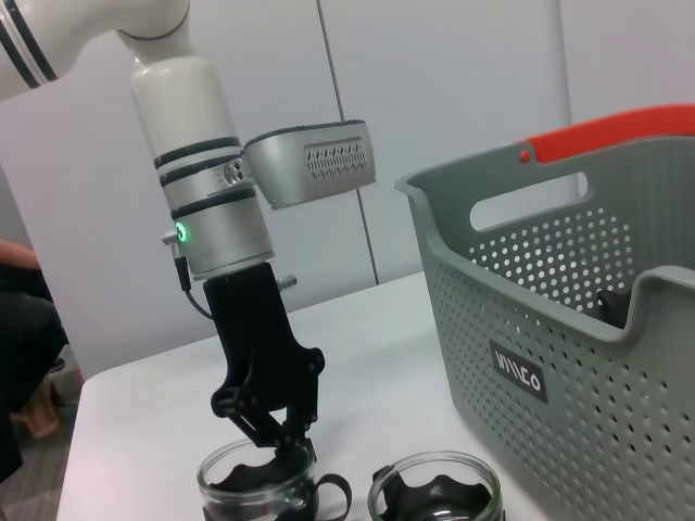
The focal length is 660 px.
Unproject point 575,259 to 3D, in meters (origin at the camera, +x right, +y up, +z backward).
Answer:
(0.195, 0.003, -0.582)

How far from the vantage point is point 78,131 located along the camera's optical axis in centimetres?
77.2

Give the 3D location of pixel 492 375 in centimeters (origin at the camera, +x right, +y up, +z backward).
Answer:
(8.8, -7.1, -42.0)

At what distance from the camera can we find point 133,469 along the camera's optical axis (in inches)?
22.99

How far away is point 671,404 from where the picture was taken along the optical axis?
26.4cm

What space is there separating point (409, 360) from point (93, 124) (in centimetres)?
45.8

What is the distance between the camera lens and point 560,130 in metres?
0.56

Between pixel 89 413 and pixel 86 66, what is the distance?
386mm

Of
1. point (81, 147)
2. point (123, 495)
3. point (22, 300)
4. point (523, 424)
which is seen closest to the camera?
point (523, 424)

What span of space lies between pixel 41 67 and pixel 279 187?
0.17 meters

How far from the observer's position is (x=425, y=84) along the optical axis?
83.7 cm

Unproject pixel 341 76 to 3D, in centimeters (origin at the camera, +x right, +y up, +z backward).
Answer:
(-1.6, 23.0, -81.2)

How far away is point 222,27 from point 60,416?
2.25m

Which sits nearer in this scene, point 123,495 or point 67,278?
point 123,495

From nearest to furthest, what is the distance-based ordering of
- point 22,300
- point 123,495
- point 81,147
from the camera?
point 123,495, point 81,147, point 22,300

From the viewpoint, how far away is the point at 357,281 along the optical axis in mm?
896

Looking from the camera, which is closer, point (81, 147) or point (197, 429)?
point (197, 429)

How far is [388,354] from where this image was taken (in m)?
0.68

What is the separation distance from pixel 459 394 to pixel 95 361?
1.806 feet

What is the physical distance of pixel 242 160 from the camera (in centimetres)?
44.0

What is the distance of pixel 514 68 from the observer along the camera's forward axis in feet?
2.81

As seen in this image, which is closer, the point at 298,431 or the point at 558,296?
the point at 298,431

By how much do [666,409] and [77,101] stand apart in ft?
2.31
